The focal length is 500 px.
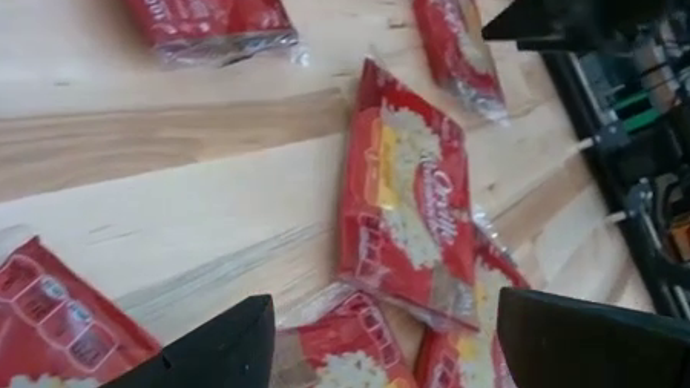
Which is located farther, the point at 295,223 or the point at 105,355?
the point at 295,223

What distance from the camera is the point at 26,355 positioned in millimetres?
132

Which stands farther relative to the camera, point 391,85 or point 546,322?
point 391,85

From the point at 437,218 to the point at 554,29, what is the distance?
0.18 m

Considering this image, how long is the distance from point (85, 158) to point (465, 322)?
22.0 cm

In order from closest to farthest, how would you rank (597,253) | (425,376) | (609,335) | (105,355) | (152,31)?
1. (609,335)
2. (105,355)
3. (152,31)
4. (425,376)
5. (597,253)

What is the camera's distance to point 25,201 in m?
0.16

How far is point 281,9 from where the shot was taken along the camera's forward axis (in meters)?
0.27

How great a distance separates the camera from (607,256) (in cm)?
61.5

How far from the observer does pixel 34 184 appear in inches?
6.61

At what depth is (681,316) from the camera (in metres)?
0.69

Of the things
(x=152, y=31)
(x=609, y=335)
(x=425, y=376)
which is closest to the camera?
(x=609, y=335)

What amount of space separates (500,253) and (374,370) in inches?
7.11

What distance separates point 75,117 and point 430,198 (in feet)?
0.67

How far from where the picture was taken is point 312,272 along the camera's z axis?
0.810 ft

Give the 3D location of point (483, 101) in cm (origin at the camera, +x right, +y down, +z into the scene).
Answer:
(12.6, -8.3, 46.1)

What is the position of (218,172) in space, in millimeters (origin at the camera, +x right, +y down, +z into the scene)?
(-58, -10, 227)

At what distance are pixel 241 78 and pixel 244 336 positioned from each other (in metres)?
0.20

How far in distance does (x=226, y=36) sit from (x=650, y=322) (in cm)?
21.2

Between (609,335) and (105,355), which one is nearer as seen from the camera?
(609,335)

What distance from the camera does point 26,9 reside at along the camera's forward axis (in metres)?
0.19

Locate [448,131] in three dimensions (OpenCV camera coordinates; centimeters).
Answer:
(7.4, -4.5, 36.1)

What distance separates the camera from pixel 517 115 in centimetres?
54.5
